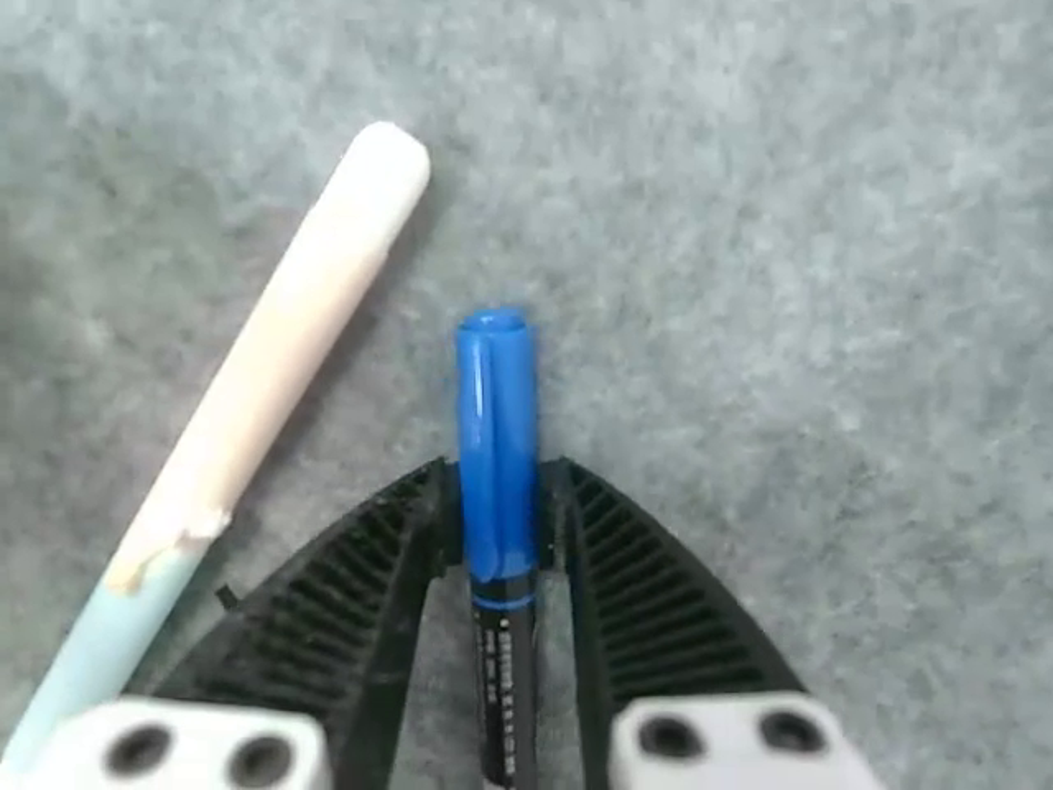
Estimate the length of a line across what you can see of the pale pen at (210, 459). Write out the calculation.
Actual span ≈ 1.2 cm
Opposite edges: (178, 441), (249, 482)
Span in the image = √((249 − 178)² + (482 − 441)²) = 82 px
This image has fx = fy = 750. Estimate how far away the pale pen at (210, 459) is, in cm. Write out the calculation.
Depth = focal length × actual span / span in the image = 750 × 1.2 / 82 = 11.0 cm
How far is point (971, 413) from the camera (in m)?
0.106
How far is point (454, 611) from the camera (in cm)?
12.5
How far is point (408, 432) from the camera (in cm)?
11.2
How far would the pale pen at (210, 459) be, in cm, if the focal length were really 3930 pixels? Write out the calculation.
Depth = focal length × actual span / span in the image = 3930 × 1.2 / 82 = 57.5 cm
